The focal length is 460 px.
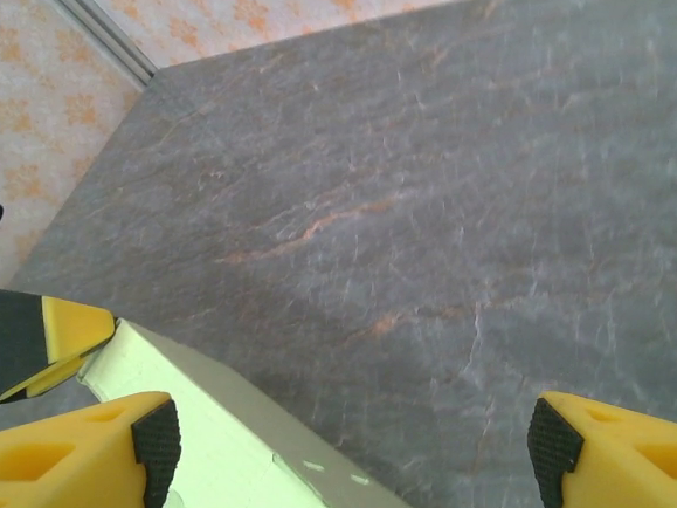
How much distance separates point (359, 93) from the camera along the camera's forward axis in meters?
0.442

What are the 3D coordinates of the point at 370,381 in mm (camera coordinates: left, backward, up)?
(-20, -285, -78)

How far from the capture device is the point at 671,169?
0.258 meters

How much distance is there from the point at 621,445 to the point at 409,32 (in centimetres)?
46.4

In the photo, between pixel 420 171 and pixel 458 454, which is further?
pixel 420 171

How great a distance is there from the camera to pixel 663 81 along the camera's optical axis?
0.947ft

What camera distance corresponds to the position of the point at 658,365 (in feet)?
0.705

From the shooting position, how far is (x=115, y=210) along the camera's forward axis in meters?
0.558

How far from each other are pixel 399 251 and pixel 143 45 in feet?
2.090

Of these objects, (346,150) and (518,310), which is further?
(346,150)

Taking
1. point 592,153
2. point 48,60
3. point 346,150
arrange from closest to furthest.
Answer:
point 592,153 < point 346,150 < point 48,60

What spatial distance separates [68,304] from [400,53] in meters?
0.362

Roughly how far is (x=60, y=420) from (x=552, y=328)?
23.6 cm

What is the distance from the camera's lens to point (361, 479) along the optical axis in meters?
0.235

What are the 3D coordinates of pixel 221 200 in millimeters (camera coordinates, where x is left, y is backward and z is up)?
(117, -460, 54)

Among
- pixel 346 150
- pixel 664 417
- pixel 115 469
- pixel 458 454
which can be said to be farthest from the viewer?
pixel 346 150

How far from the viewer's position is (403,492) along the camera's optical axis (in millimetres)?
243

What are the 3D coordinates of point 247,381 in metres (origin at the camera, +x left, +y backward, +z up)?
(0.065, -0.331, -0.090)

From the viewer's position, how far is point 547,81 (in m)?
0.336

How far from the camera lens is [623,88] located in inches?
11.83

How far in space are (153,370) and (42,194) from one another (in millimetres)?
590

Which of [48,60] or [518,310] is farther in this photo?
[48,60]

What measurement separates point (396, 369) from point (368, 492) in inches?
3.16
